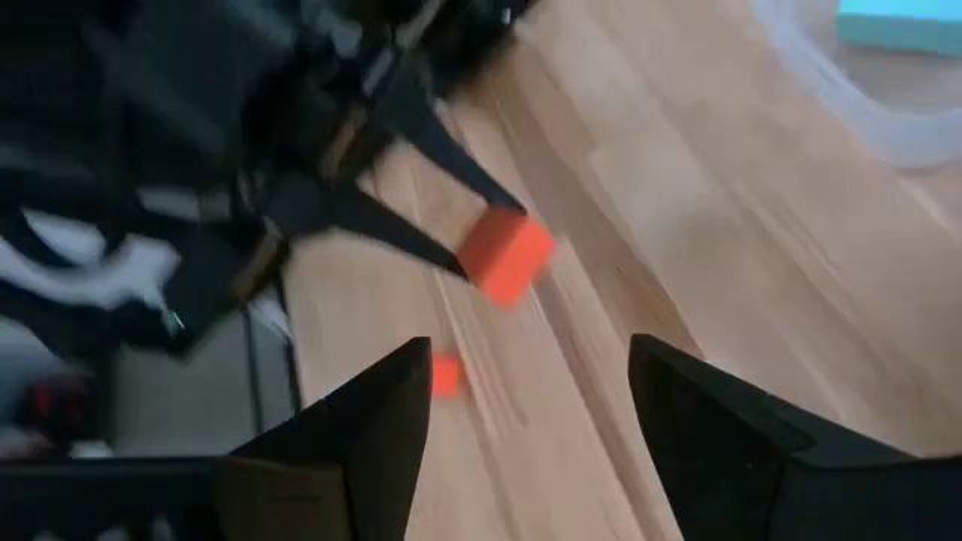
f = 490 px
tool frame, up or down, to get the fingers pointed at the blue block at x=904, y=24 Up
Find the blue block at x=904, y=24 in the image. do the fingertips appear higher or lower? Lower
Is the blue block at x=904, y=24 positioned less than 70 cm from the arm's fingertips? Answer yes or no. Yes
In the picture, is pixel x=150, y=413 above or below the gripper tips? Below
